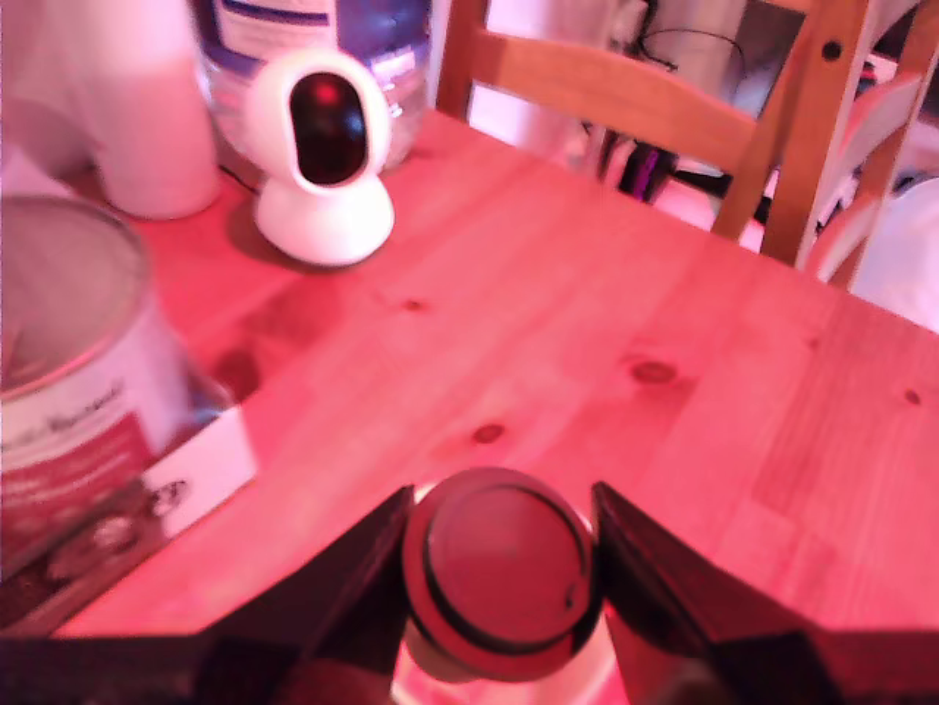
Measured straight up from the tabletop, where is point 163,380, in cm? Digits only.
8.2
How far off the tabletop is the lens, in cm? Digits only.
27.6
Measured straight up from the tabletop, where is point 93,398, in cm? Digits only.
10.1
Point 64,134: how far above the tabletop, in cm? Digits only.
3.6
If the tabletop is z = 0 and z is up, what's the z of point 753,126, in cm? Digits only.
1.9
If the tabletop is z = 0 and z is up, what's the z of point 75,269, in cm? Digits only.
11.9
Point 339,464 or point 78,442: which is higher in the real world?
point 78,442
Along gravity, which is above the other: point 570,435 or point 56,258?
point 56,258
